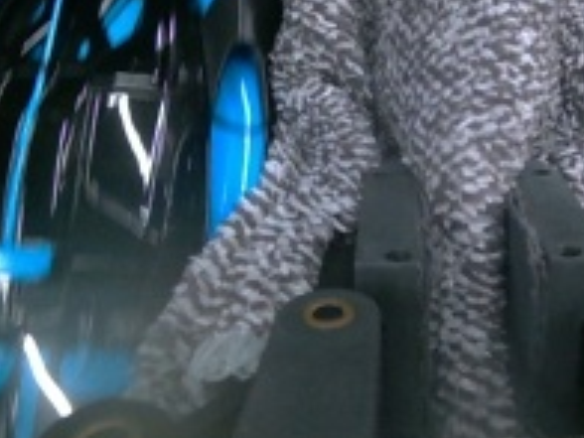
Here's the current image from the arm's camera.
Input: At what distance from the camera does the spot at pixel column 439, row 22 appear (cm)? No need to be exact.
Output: 8 cm
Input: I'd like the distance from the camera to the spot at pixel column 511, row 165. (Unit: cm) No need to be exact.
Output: 8 cm
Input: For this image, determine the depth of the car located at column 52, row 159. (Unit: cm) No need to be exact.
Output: 10 cm
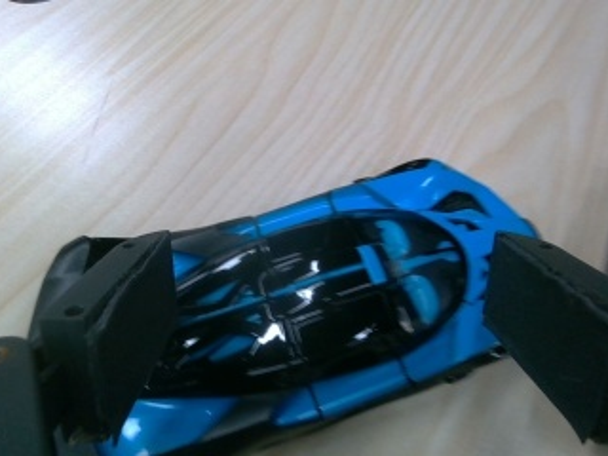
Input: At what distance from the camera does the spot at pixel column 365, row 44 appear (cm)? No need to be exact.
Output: 20 cm
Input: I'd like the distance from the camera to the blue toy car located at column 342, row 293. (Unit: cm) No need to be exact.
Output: 11 cm
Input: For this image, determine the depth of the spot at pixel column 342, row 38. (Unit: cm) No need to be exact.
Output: 20 cm
